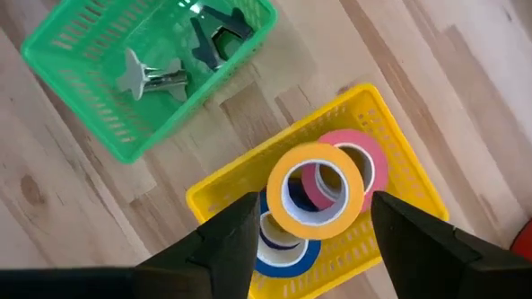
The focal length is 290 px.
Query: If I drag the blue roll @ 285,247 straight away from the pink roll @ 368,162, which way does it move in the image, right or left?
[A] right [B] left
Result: B
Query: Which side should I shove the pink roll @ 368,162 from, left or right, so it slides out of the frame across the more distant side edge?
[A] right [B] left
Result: A
